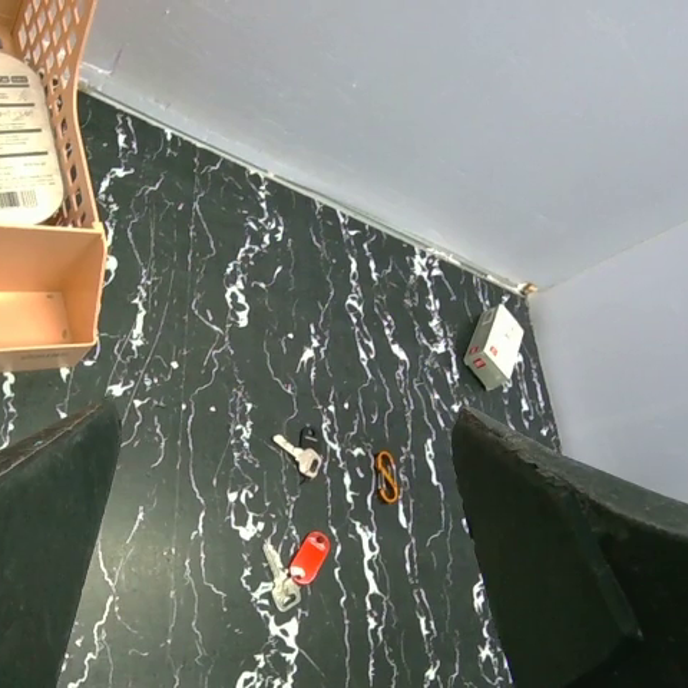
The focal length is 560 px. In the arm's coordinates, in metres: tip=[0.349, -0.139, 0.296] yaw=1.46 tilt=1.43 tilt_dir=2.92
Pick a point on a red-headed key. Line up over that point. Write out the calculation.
Red-headed key: at (307, 558)
Going straight down, the gripper lands at: (12, 558)
Gap right in the image ≈ 0.227 m
Gap up in the image ≈ 0.022 m
Image right, in the arm's axes = (cos(yaw), sin(yaw)) = (cos(1.46), sin(1.46)) = (0.111, 0.994)
Image up, in the arm's axes = (-sin(yaw), cos(yaw)) = (-0.994, 0.111)
Move = gap right × image right + gap up × image up = 0.227 × (0.111, 0.994) + 0.022 × (-0.994, 0.111) = (0.003, 0.228) m
Target = tip + move = (0.349, -0.139) + (0.003, 0.228) = (0.352, 0.089) m
Length of the move = √(0.003² + 0.228²) = 0.228 m
Lined up to begin with (within 0.02 m)? 0.228 ≥ 0.02, so no
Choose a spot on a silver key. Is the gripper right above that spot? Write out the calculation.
Silver key: at (300, 455)
Going straight down, the gripper lands at: (12, 558)
Gap right in the image ≈ 0.218 m
Gap up in the image ≈ 0.110 m
Image right, in the arm's axes = (cos(yaw), sin(yaw)) = (cos(1.46), sin(1.46)) = (0.111, 0.994)
Image up, in the arm's axes = (-sin(yaw), cos(yaw)) = (-0.994, 0.111)
Move = gap right × image right + gap up × image up = 0.218 × (0.111, 0.994) + 0.110 × (-0.994, 0.111) = (-0.085, 0.229) m
Target = tip + move = (0.349, -0.139) + (-0.085, 0.229) = (0.264, 0.090) m
Length of the move = √((-0.085)² + 0.229²) = 0.244 m
Lined up (within 0.02 m)? 0.244 ≥ 0.02, so no
